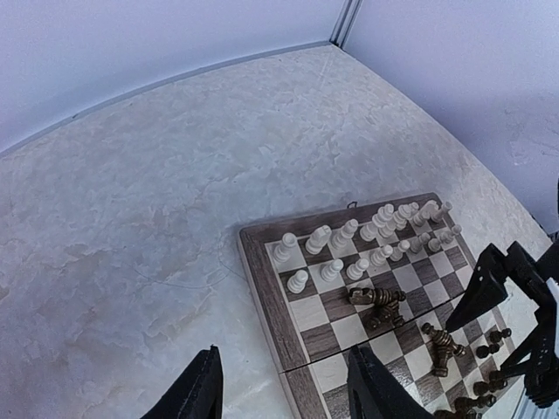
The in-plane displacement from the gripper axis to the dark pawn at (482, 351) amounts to 22.9 cm right and 17.8 cm down.
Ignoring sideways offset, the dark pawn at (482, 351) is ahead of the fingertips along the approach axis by 11.2 cm.
